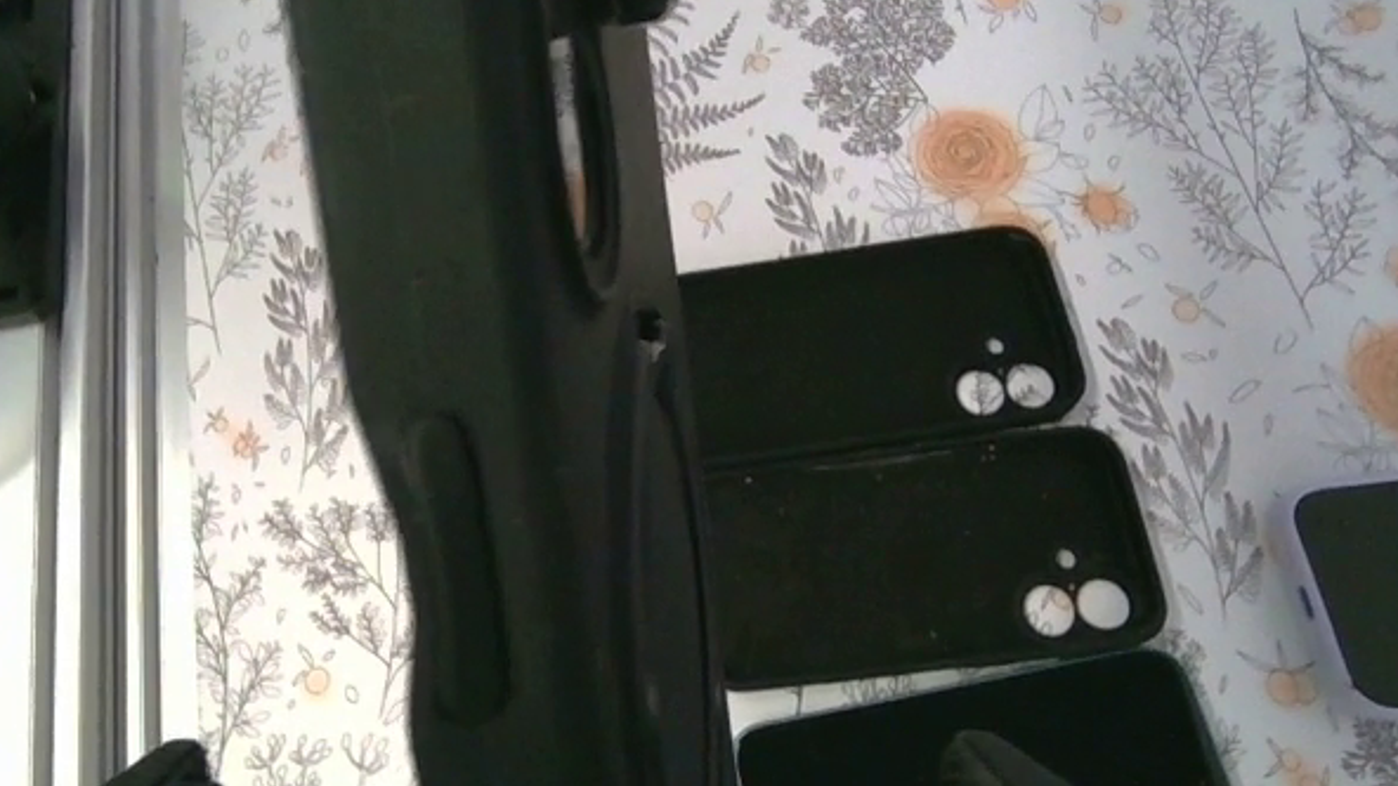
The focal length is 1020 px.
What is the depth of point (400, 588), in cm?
36.5
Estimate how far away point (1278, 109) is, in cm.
38.5
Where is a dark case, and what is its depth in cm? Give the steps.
Location: (879, 551)
Endpoints: (922, 448), (949, 666)
Span in pixels = sqrt((949 - 922)^2 + (666 - 448)^2) = 220 px
Physical span: about 7.4 cm
Depth = focal length * physical span / span in pixels = 1020 * 7.4 / 220 = 34.3 cm
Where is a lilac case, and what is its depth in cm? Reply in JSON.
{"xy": [1297, 562], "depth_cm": 32.3}
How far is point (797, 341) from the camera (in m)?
0.370
